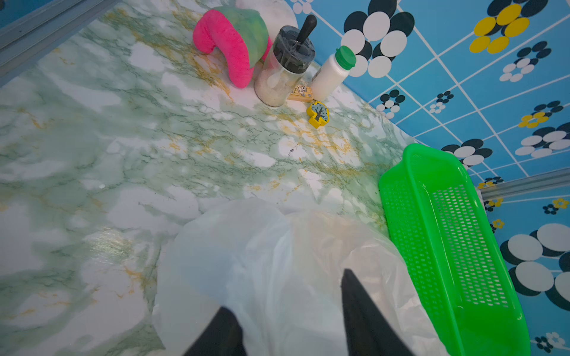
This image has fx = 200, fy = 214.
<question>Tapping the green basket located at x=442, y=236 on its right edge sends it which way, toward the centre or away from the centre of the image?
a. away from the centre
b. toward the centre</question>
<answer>b.</answer>
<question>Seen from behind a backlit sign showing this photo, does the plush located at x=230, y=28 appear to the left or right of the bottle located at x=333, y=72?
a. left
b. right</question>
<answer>b.</answer>
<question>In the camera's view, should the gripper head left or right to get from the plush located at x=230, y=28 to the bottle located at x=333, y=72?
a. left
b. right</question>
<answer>b.</answer>
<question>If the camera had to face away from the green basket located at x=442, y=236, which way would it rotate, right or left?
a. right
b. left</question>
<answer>b.</answer>
